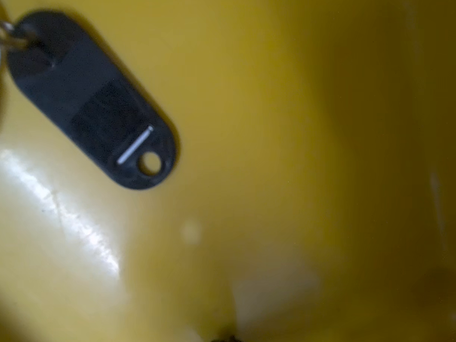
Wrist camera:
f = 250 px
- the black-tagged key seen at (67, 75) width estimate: 2.2 cm
